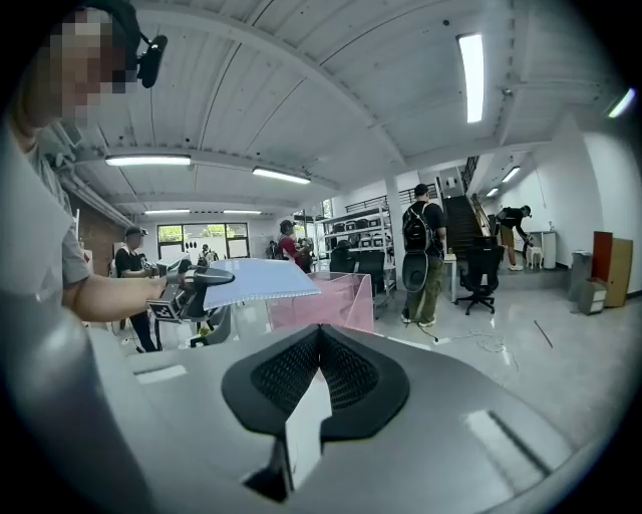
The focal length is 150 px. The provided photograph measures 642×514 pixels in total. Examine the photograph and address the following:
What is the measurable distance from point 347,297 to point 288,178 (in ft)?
8.73

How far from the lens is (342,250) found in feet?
6.17

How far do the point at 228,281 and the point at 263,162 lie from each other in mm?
2983

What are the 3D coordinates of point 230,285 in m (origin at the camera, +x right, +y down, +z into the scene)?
(-0.196, 0.076, 0.294)

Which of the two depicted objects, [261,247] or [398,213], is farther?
[261,247]

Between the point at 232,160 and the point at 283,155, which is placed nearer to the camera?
the point at 232,160

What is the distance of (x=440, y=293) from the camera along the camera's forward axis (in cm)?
244.4

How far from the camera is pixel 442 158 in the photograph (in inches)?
88.44

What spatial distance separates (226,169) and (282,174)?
1.23 m

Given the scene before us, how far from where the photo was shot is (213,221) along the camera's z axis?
199.39 inches

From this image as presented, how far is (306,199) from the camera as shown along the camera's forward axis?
5.18m

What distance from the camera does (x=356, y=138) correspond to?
7.061 feet

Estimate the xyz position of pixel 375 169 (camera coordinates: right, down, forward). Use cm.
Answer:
(129.4, -194.0, 328.1)

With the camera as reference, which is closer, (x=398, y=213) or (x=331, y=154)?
(x=331, y=154)

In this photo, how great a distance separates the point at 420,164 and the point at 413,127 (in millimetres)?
991

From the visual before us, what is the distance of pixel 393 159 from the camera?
9.295 feet

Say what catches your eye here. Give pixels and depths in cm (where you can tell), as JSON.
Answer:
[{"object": "notebook", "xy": [256, 282]}, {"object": "organizer", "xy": [336, 300], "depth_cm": 56.5}]

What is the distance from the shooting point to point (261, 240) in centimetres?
570.1
